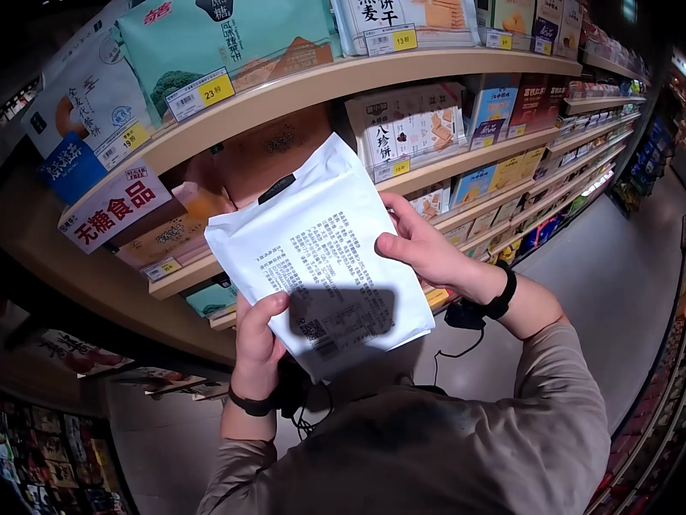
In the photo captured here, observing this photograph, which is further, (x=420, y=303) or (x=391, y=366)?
(x=391, y=366)

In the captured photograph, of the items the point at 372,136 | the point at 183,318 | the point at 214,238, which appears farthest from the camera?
the point at 183,318

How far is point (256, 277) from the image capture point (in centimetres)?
26.5

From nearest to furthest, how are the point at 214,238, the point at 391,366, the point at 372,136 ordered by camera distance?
1. the point at 214,238
2. the point at 372,136
3. the point at 391,366

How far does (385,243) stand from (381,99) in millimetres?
289

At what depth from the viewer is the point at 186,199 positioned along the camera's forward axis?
1.112 ft

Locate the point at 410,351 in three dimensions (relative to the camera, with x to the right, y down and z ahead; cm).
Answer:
(37.2, 52.0, 135.9)

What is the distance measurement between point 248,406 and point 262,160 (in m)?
0.418

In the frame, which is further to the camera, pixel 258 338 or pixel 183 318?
pixel 183 318

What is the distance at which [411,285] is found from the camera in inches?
11.26

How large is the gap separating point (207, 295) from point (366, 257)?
502 mm

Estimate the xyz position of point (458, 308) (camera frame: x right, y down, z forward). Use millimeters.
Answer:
(166, 74, 349)

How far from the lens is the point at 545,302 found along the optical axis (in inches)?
11.36

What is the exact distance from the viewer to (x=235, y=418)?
1.050 feet

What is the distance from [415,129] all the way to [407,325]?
0.350 metres

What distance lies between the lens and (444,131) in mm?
458

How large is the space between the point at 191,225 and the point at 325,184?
281 millimetres

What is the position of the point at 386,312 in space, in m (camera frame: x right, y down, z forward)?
(0.049, 0.062, 0.291)

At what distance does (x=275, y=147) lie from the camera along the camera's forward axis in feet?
1.451

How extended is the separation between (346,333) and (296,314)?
0.199ft

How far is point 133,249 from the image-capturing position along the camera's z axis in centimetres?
35.2

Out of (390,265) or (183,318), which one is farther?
(183,318)

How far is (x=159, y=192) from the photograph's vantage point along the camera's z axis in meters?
0.279
